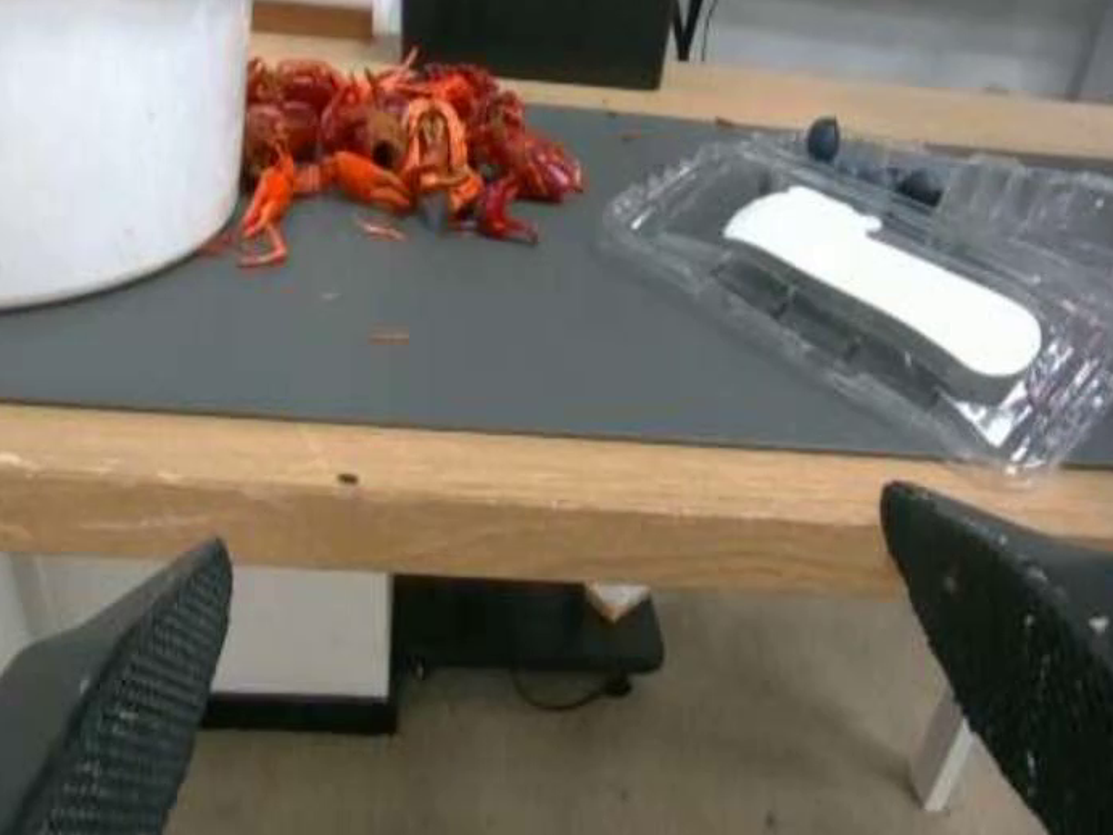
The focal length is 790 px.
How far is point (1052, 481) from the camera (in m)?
0.26
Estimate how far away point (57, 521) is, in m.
0.22
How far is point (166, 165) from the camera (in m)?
0.29
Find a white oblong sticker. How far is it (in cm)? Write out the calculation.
Position in the image: (881, 276)
Edge pixels: (752, 203), (1036, 355)
Apparent span = √((1036 − 752)² + (355 − 203)²) = 322 px
Physical span ≈ 12.2 cm
Depth = focal length × physical span / apparent span = 790 × 12.2 / 322 = 29.9 cm
